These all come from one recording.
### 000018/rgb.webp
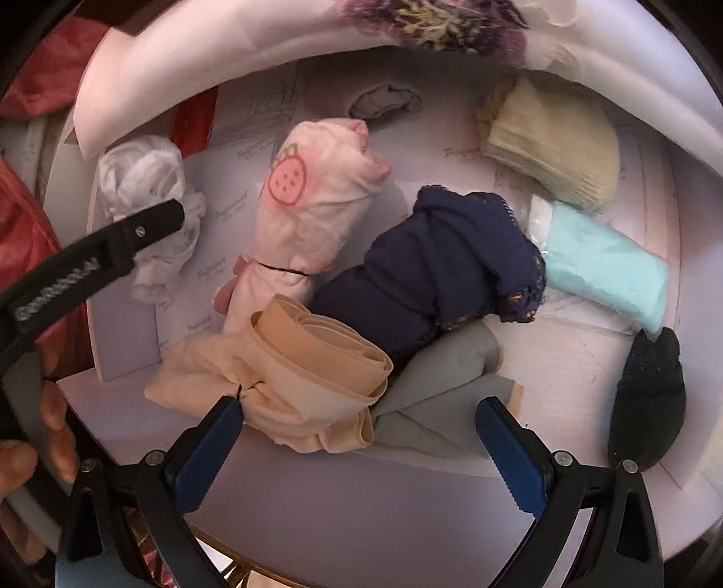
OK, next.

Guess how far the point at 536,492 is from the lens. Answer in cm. 6.0
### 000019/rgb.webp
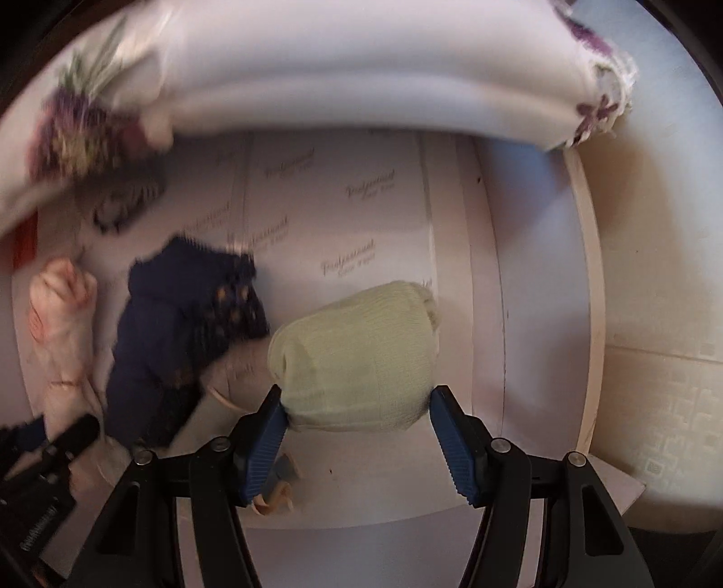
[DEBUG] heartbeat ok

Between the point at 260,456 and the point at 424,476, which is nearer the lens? point at 260,456
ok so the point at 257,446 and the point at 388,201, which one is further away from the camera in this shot point at 388,201
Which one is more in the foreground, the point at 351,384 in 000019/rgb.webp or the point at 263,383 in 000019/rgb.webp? point at 351,384 in 000019/rgb.webp
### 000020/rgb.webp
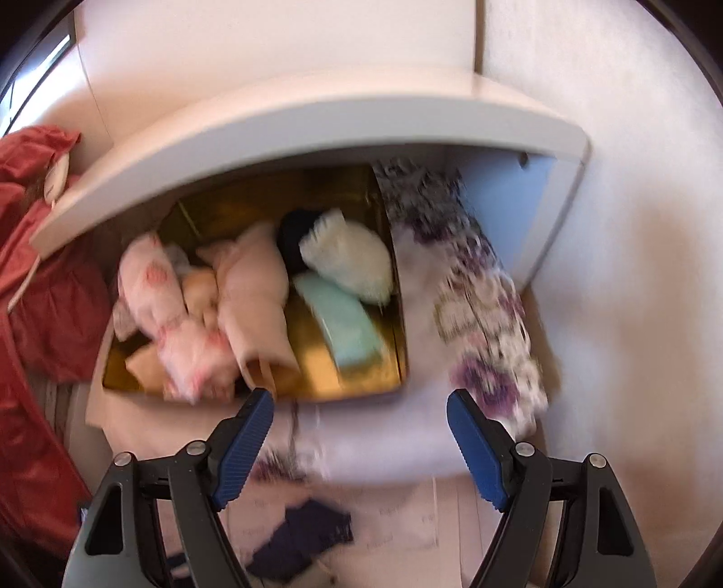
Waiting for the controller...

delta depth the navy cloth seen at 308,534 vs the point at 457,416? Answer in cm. 13.2
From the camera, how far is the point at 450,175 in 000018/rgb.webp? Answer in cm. 15.2
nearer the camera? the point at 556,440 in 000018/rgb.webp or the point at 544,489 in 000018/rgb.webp point at 544,489 in 000018/rgb.webp
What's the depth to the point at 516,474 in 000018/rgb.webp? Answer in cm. 7.5
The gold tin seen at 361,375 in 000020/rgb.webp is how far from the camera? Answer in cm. 21.9
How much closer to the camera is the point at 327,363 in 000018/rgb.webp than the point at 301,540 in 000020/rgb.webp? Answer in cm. 10.1
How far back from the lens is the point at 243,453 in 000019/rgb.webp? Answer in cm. 6.3
